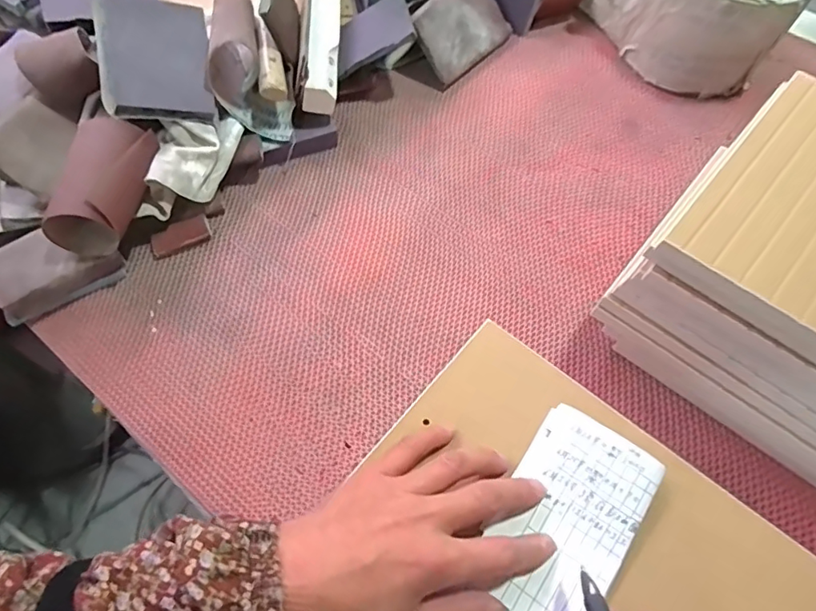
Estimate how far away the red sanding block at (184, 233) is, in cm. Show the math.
Edges: (150, 247), (209, 226)
Actual span ≈ 6.7 cm
Span in the image = √((209 − 150)² + (247 − 226)²) = 63 px
Focal length ≈ 520 px
Depth = focal length × actual span / span in the image = 520 × 6.7 / 63 = 55.3 cm
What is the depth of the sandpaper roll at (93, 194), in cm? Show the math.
Edges: (126, 121), (76, 254)
Actual span ≈ 13.6 cm
Span in the image = √((126 − 76)² + (254 − 121)²) = 142 px
Depth = focal length × actual span / span in the image = 520 × 13.6 / 142 = 49.8 cm
